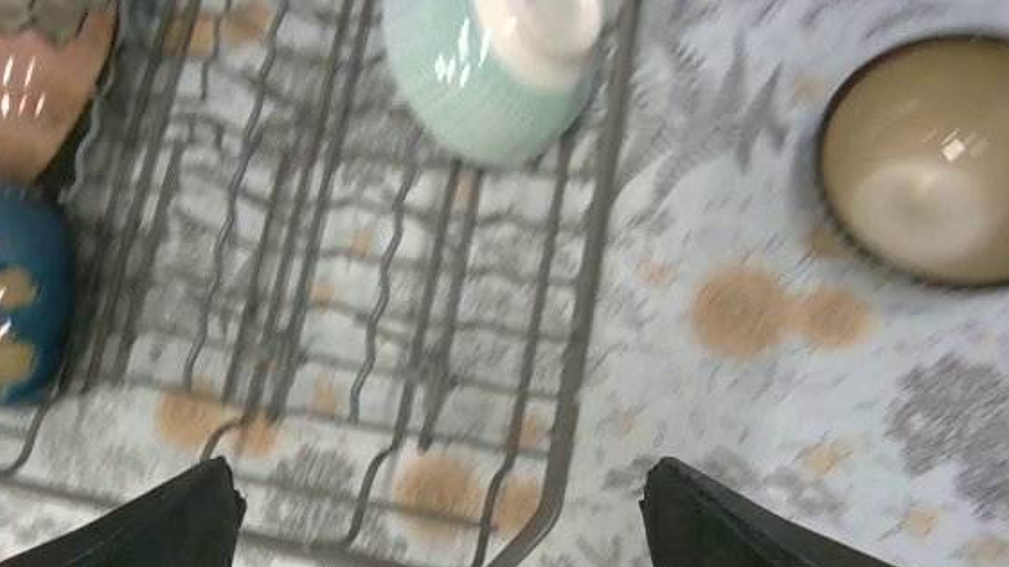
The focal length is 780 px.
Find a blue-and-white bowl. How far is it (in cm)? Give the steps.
Pixel: (490, 2)
Edge pixels: (387, 54), (596, 54)
Apparent size = 596 - 387 = 209 px
True size: about 9.2 cm
Distance = focal length * true size / apparent size = 780 * 9.2 / 209 = 34.3 cm
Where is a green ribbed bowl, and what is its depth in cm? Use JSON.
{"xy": [495, 119], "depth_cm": 34.5}
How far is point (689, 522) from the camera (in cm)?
12.1
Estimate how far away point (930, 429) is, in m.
0.346
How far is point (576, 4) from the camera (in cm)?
33.7
